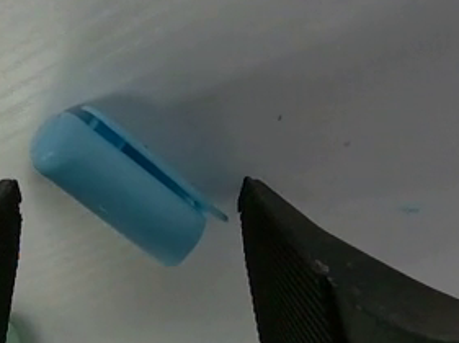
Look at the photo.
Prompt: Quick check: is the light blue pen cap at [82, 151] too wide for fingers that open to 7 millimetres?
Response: Yes

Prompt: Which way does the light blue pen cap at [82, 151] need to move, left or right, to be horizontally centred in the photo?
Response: Right

